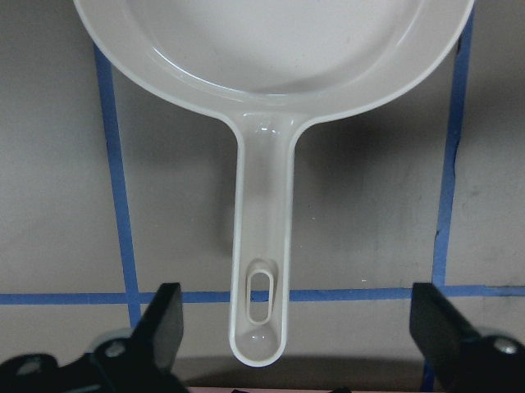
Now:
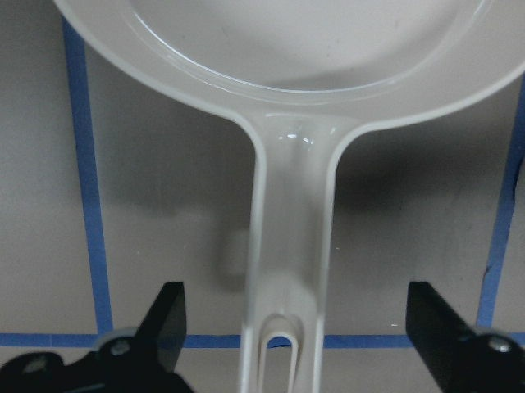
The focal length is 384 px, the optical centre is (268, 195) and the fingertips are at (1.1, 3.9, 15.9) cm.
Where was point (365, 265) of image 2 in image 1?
[336, 232]
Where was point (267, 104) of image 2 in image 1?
[246, 106]
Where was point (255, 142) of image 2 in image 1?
[237, 135]
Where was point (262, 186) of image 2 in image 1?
[242, 170]
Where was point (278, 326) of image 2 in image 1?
[259, 266]
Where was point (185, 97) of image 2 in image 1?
[186, 103]
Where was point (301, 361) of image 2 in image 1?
[276, 293]
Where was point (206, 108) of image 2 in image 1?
[200, 111]
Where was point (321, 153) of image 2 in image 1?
[284, 141]
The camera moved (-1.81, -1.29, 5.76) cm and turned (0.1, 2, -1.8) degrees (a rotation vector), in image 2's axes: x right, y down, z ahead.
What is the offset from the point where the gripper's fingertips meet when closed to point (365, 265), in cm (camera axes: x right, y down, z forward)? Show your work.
Same point in image 1: (336, 232)
Lens distortion: small
Without the rotation = (336, 232) rotated by (-0.1, -2, 1.8) degrees = (321, 234)
Shift in x = 321 - 365 = -44 px
Pixels from centre = 321 - 268 = 53 px
Depth = (focal length * move right - pixels from centre * move ahead) / shift = (384 * (-1.81) - 53 * 5.76) / (-44) = (-695.04 - 305.28) / (-44) = -1000.32 / (-44) = 22.7 cm
Right of the camera = (x - centre x) * depth / focal length = (365 - 268) * 22.7 / 384 = 5.7 cm
Down from the camera = (y - centre y) * depth / focal length = (265 - 195) * 22.7 / 384 = 4.1 cm
Offset = (right, down, depth) - fingertips = (5.7, 4.1, 22.7) - (1.1, 3.9, 15.9) = (4.6, 0.2, 6.8) cm
Would the fingertips close on that exact spot? no
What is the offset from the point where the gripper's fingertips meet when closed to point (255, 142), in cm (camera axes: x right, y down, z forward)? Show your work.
Same point in image 1: (237, 135)
Lens distortion: small
Without the rotation = (237, 135) rotated by (-0.1, -2, 1.8) degrees = (225, 134)
Shift in x = 225 - 255 = -30 px
Pixels from centre = 225 - 268 = -43 px
Depth = (focal length * move right - pixels from centre * move ahead) / shift = (384 * (-1.81) - (-43) * 5.76) / (-30) = (-695.04 - (-247.68)) / (-30) = -447.36 / (-30) = 14.9 cm
Right of the camera = (x - centre x) * depth / focal length = (255 - 268) * 14.9 / 384 = -0.5 cm
Down from the camera = (y - centre y) * depth / focal length = (142 - 195) * 14.9 / 384 = -2.1 cm
Offset = (right, down, depth) - fingertips = (-0.5, -2.1, 14.9) - (1.1, 3.9, 15.9) = (-1.6, -6.0, -1.0) cm
Would the fingertips close on that exact spot? no
